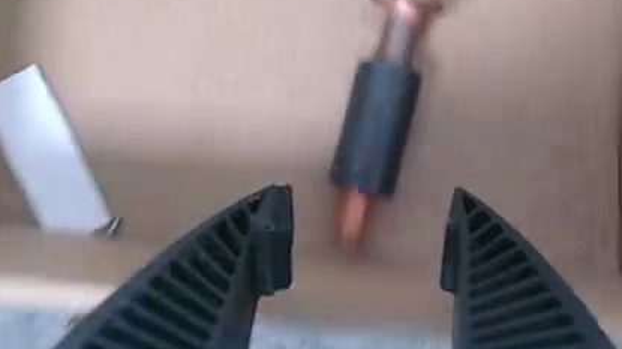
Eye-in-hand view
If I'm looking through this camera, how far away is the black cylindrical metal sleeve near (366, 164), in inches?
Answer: 6.8 in
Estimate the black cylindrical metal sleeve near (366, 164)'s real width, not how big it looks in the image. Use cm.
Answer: 1.8 cm
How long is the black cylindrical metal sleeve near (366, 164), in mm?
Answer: 35 mm
